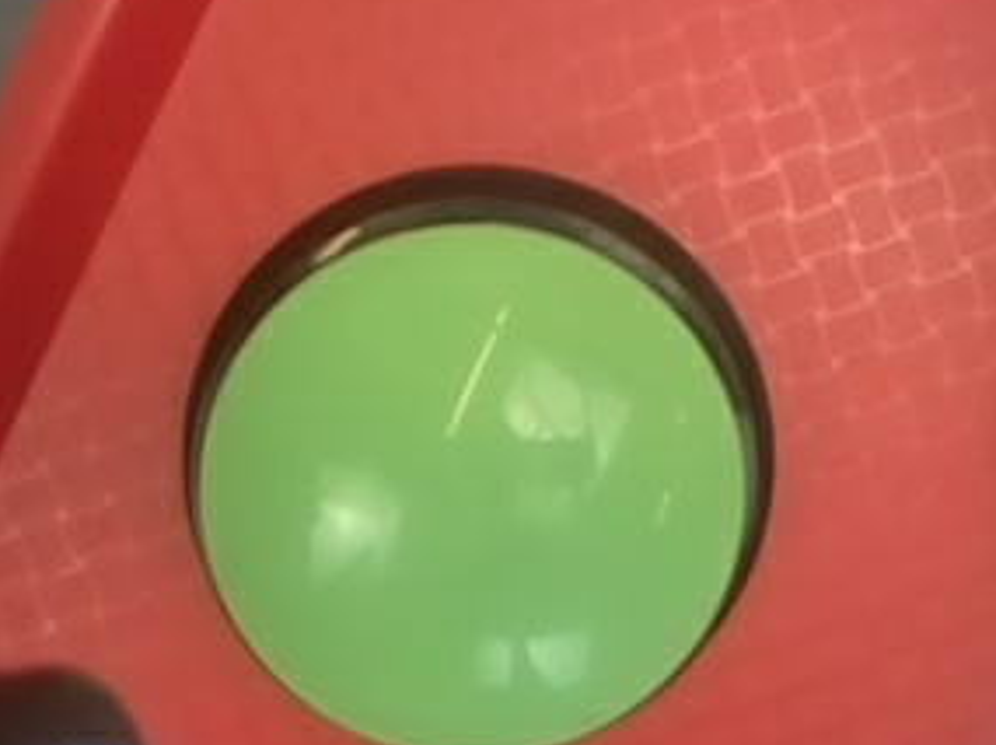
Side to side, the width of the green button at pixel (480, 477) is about 6.8cm.
